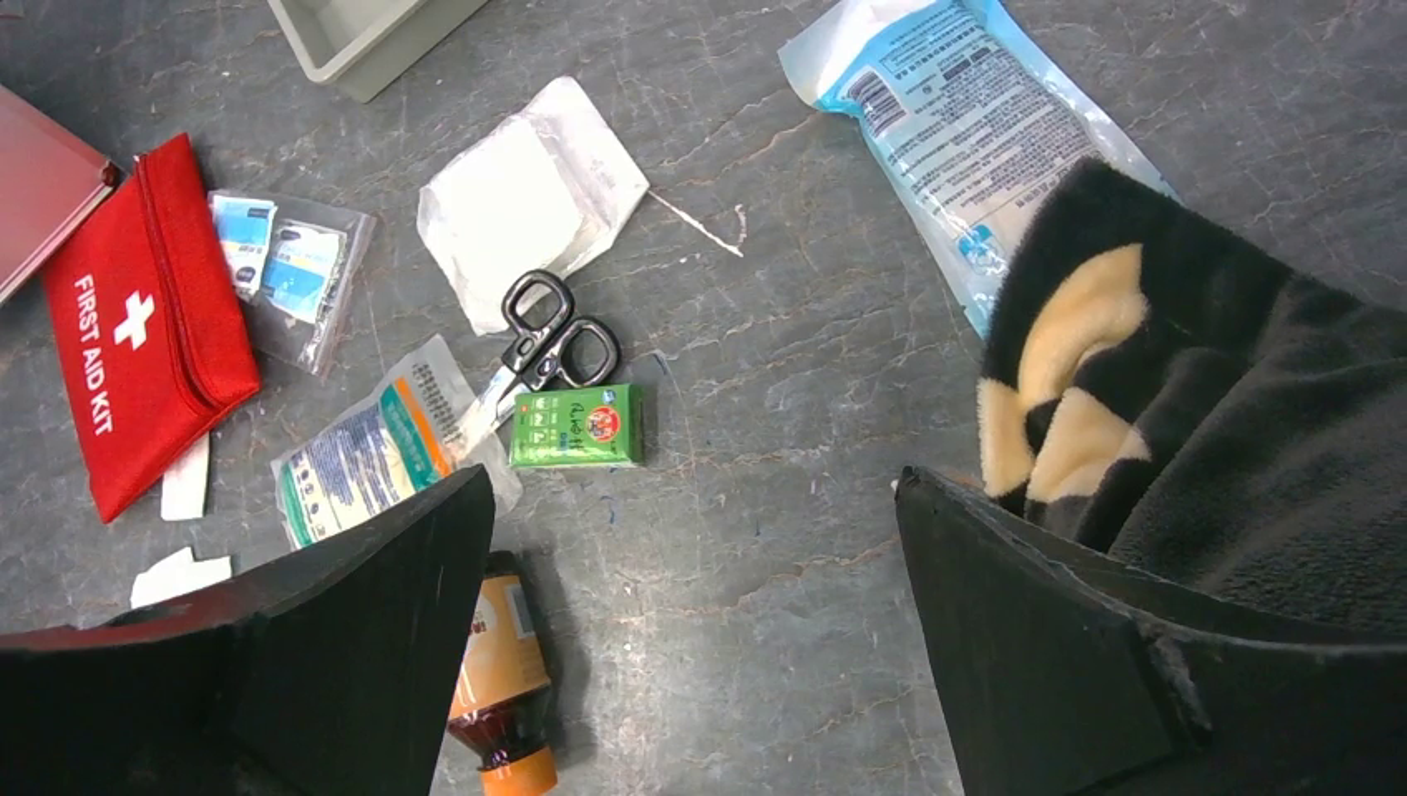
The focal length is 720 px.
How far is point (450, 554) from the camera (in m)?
0.12
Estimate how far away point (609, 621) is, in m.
0.32
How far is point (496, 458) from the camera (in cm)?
33.9
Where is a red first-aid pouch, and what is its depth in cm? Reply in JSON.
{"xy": [143, 305], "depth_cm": 40.5}
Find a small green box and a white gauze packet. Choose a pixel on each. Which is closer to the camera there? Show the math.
Small green box: at (573, 423), depth ≈ 31.4 cm
White gauze packet: at (535, 194), depth ≈ 34.6 cm
Depths: 31.4 < 34.6
Closer: small green box
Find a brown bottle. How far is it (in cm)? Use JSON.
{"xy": [505, 687], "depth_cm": 28.4}
